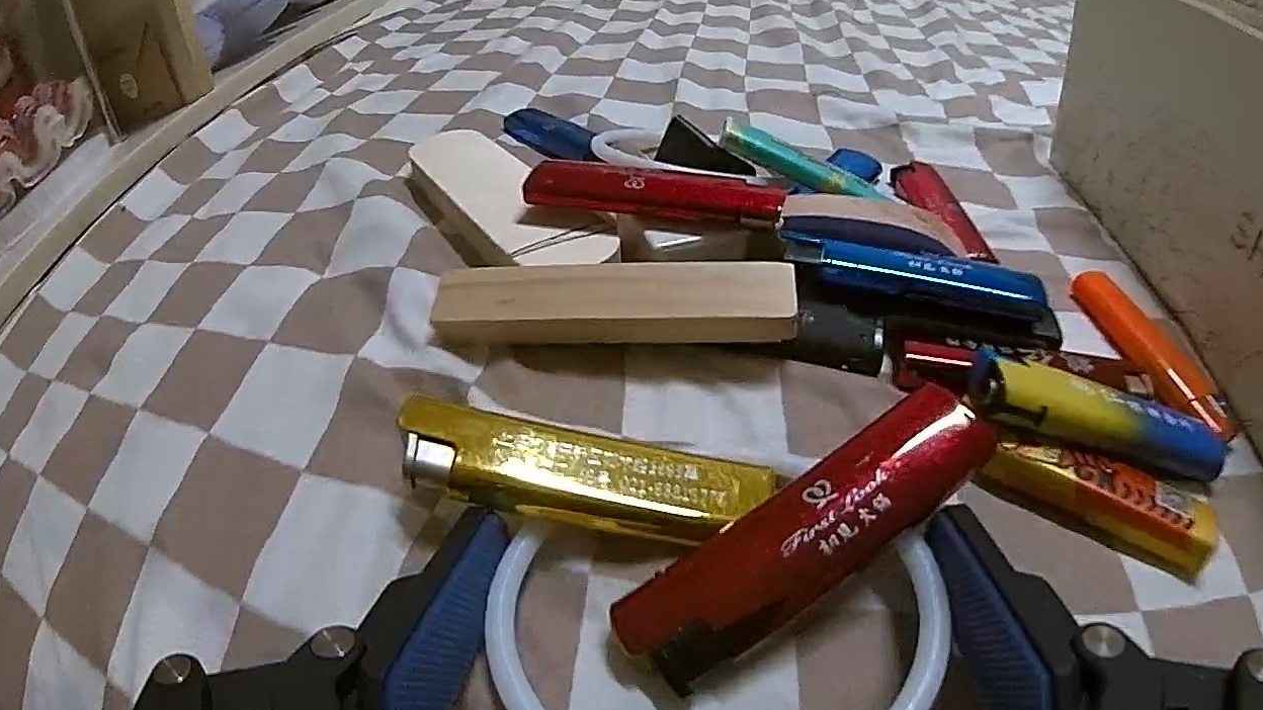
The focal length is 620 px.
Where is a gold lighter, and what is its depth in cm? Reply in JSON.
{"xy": [501, 461], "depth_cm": 11.0}
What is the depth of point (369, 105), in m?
0.312
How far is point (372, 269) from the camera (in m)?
0.181
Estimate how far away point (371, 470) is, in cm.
12.9
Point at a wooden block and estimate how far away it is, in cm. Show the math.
Location: (579, 301)
Edge pixels: (614, 265), (614, 343)
Span in pixels = 343 − 265 = 78 px
Actual span ≈ 2.1 cm
Depth = focal length × actual span / span in pixels = 620 × 2.1 / 78 = 16.7 cm
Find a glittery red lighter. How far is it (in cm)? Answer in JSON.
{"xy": [714, 603], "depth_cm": 9.6}
